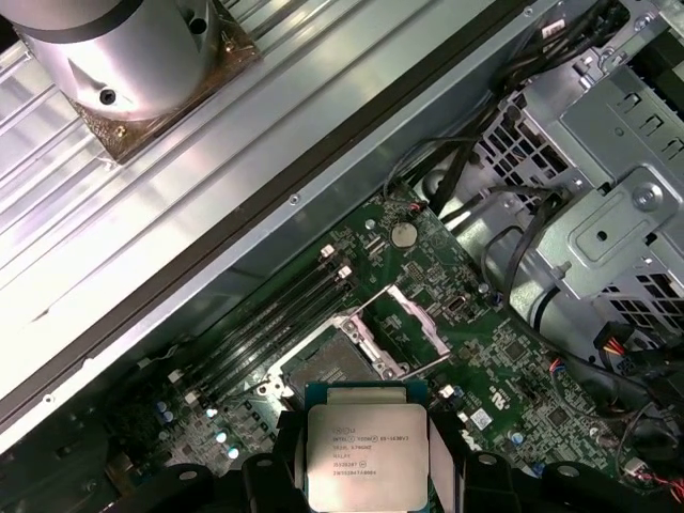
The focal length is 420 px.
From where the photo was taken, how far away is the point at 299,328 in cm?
32.8

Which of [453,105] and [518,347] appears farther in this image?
[518,347]

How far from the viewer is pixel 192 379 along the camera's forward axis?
32.1 centimetres

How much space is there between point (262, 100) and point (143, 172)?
0.12 metres

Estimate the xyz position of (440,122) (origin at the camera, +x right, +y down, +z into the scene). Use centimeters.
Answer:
(6.6, -9.4, 28.3)

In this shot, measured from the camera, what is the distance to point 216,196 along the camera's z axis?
364 millimetres

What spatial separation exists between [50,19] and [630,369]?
40.3 cm

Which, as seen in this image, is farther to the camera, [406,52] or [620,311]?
[406,52]

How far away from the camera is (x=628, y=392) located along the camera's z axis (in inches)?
12.18

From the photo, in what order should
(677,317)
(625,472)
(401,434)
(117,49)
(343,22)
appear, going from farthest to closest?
(343,22)
(625,472)
(117,49)
(677,317)
(401,434)

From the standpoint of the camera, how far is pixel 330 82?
0.36 meters

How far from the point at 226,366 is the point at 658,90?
34.6 cm

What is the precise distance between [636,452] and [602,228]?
0.19 meters

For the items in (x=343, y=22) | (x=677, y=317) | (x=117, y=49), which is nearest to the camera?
(x=677, y=317)

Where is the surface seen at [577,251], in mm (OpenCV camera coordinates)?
(139, -6, 247)

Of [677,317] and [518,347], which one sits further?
[518,347]

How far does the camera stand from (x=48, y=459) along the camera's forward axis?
9.09 inches

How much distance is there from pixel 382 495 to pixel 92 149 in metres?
0.37

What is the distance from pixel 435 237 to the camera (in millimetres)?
333

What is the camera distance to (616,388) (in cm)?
32.1

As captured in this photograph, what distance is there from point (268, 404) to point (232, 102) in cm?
25.6

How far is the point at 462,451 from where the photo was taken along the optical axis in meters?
0.12

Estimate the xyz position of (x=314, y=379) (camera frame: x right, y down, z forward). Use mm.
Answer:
(-21, 90, 323)
